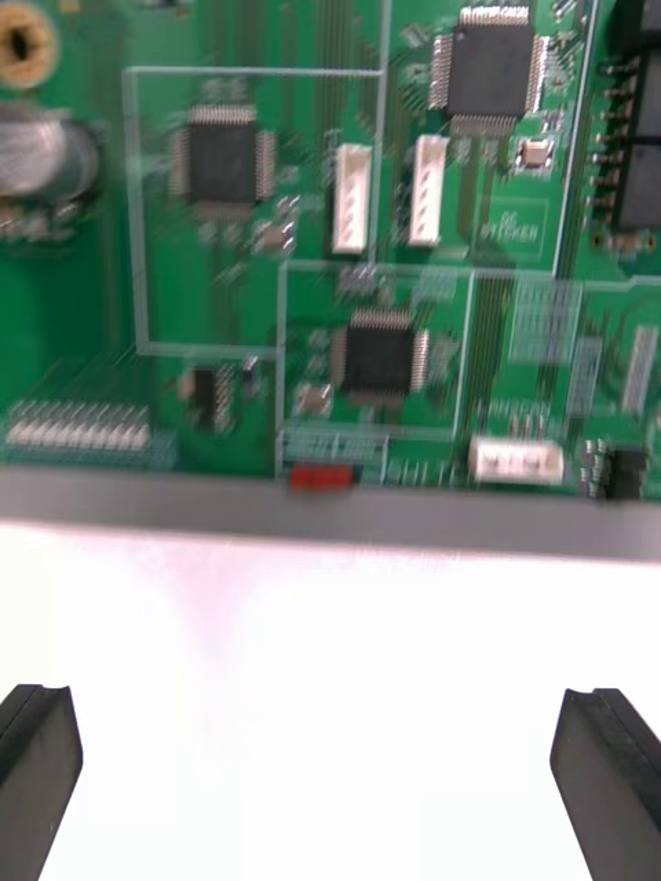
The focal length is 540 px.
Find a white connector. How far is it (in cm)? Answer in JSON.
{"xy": [354, 167], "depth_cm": 6.9}
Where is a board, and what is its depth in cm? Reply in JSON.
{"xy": [164, 300], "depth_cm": 7.8}
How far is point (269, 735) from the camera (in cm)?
14.9
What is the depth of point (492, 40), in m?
0.065
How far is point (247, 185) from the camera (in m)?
0.072
